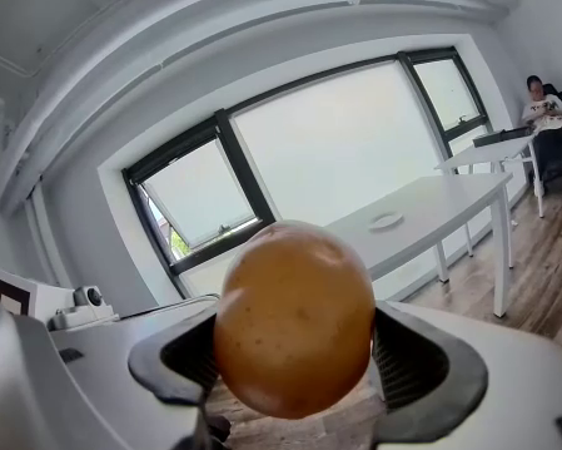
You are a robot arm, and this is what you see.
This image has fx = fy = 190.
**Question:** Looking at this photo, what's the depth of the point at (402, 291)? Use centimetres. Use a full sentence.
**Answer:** From where the picture was taken, the point at (402, 291) is about 115.5 centimetres away.

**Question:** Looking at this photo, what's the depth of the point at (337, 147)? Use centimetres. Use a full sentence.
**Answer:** From where the picture was taken, the point at (337, 147) is about 131.2 centimetres away.

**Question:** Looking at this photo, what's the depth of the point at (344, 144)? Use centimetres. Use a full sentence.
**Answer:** From where the picture was taken, the point at (344, 144) is about 130.7 centimetres away.

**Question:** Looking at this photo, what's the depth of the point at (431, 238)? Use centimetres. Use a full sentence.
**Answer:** From where the picture was taken, the point at (431, 238) is about 45.4 centimetres away.

